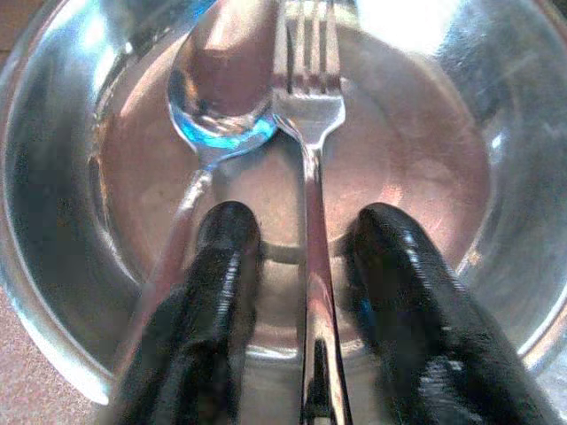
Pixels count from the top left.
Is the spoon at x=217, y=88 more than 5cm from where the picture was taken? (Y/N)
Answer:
Y
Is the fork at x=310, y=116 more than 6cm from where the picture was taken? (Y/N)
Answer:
Y
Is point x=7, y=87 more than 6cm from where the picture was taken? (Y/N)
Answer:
Y
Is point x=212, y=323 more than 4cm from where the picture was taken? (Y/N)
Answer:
Y
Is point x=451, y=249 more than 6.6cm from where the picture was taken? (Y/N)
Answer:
Y
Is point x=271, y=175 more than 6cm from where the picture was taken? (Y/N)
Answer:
Y
